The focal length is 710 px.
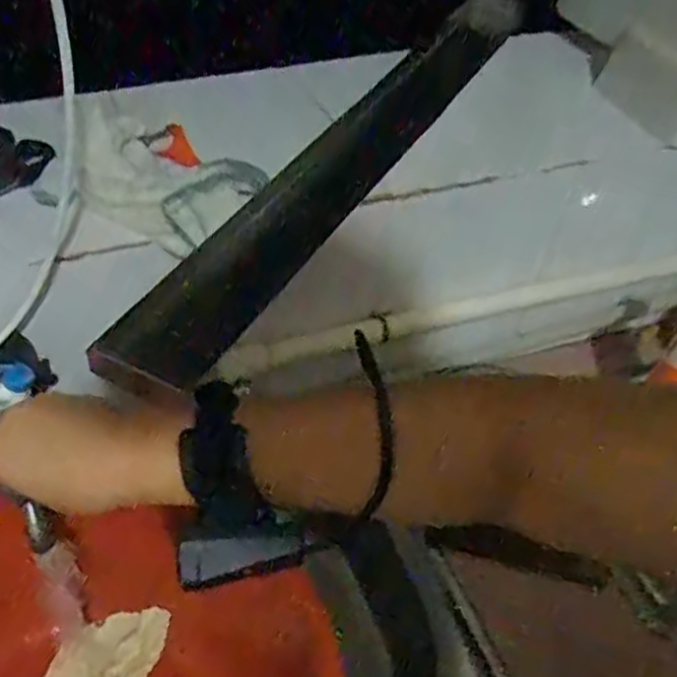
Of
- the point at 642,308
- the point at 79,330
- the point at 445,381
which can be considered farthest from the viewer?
the point at 642,308

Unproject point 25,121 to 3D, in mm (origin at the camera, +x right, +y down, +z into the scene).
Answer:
(-283, -195, 637)

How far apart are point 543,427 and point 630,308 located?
282 millimetres

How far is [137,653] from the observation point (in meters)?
0.588

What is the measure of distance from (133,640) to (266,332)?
0.310 m

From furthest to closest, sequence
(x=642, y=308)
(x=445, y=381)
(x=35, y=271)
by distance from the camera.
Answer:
(x=642, y=308), (x=445, y=381), (x=35, y=271)

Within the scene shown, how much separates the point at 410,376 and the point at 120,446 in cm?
41.2

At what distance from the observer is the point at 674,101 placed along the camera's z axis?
0.694 metres

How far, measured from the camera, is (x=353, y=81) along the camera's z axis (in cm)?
69.5

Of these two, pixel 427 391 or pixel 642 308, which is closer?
pixel 427 391

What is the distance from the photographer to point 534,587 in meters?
0.627

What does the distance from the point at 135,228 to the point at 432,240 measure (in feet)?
0.965

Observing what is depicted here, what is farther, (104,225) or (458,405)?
(458,405)

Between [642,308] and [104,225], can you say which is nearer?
[104,225]

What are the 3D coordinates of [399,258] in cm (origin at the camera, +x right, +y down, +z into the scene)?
(6.2, -8.1, 74.3)

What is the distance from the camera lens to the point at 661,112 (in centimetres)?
70.6

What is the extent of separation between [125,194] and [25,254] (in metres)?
0.094

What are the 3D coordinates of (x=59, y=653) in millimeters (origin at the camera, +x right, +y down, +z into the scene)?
(-236, 267, 560)

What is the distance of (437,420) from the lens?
76.3 centimetres

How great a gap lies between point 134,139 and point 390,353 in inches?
12.70

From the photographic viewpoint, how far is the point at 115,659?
0.579m

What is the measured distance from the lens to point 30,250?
53.6 cm

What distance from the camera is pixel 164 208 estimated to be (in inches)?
22.29
